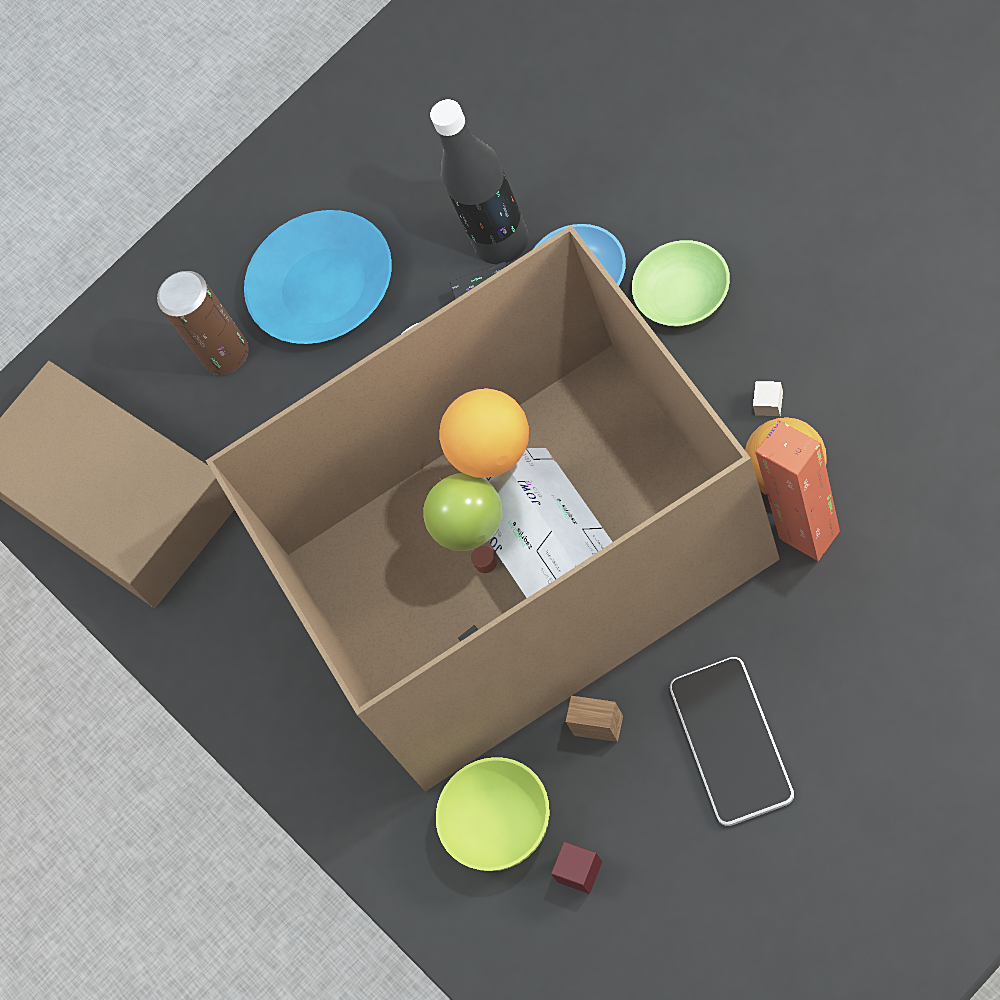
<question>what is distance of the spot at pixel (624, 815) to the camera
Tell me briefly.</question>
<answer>It's 190 centimeters away.</answer>
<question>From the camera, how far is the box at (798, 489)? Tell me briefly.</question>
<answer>Close to 182 centimeters.</answer>
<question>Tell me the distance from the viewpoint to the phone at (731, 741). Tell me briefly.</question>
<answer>Maybe 189 centimeters.</answer>
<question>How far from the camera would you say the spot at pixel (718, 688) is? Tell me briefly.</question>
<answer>192 centimeters from the camera.</answer>
